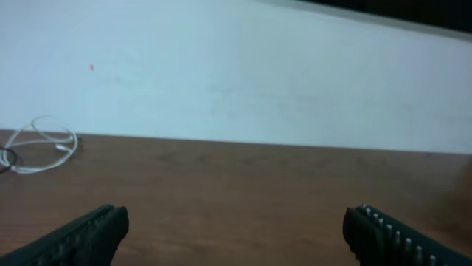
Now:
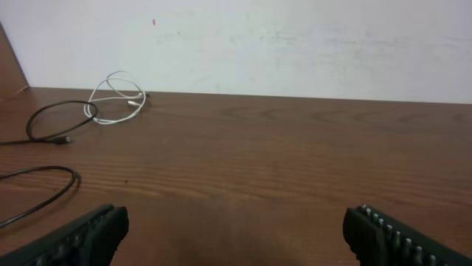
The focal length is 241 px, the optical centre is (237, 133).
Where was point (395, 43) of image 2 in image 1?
[311, 98]
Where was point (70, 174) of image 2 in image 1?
out of view
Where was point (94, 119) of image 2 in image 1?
[13, 168]
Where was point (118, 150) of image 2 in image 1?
[40, 204]
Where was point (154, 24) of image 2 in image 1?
[92, 69]
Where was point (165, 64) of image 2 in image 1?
[101, 108]
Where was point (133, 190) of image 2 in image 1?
hidden
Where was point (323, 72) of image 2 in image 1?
[254, 120]
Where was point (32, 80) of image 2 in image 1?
out of view
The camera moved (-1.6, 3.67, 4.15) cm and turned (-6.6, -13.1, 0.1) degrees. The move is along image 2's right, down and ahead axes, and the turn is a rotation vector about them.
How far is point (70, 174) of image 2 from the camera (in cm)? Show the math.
Match in image 1: out of view, so can't triangulate
Estimated depth ~ 34.7 cm
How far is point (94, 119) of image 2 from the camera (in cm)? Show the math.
Match in image 1: (13, 168)
Lens distortion: small
With the camera's turn undone = (13, 168) rotated by (6.6, 13.1, -0.1) degrees = (100, 137)
Disparity in y = 137 - 119 = 18 px
Pixels from centre = 137 - 133 = 4 px
Depth = (focal length * move down - pixels from centre * move ahead) / disparity = (241 * 3.67 - 4 * 4.15) / 18 = (884.47 - 16.6) / 18 = 867.87 / 18 = 48.2 cm
